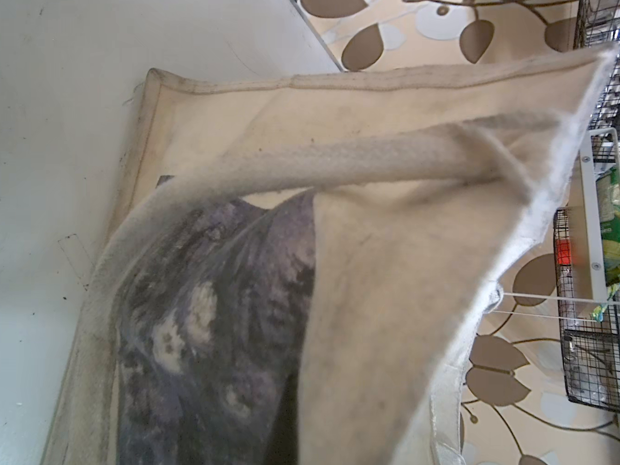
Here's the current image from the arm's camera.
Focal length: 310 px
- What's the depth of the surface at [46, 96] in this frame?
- Estimated at 216 mm.
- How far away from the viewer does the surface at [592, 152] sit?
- It's about 388 mm away.
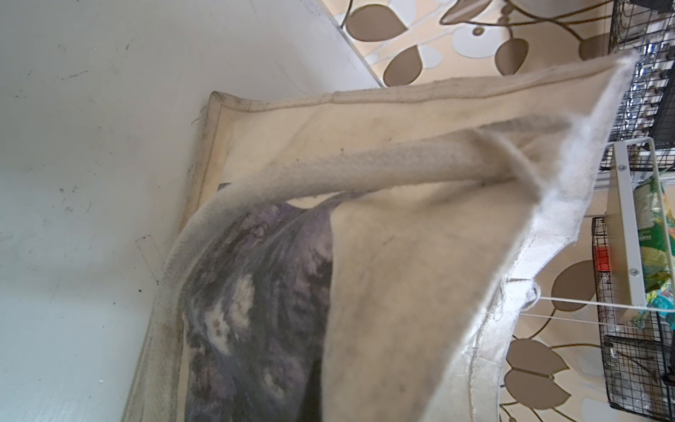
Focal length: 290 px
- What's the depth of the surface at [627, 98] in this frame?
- Estimated at 345 mm.
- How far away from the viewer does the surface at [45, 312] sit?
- It's about 192 mm away.
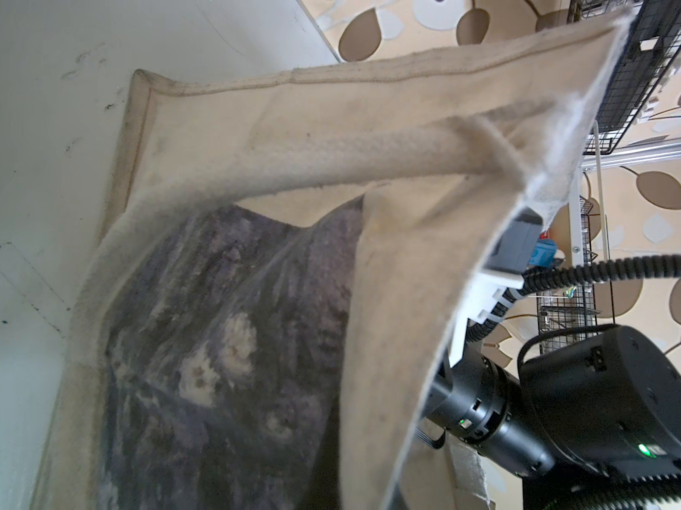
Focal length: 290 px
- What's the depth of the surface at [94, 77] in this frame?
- Estimated at 215 mm.
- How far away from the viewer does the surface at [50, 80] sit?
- It's about 196 mm away.
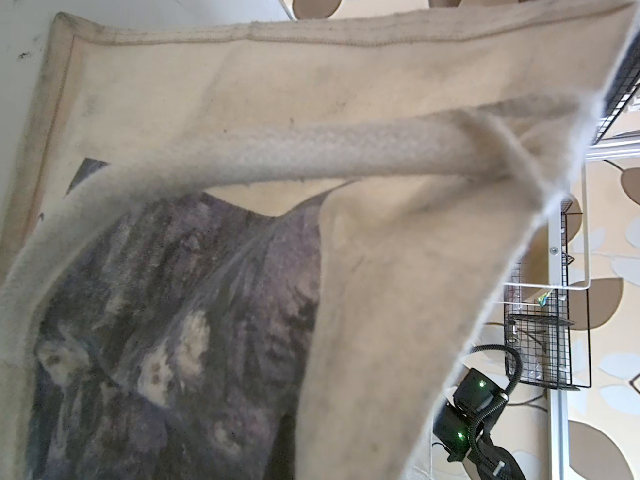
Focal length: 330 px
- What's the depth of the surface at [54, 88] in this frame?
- Estimated at 211 mm.
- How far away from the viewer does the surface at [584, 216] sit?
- It's about 761 mm away.
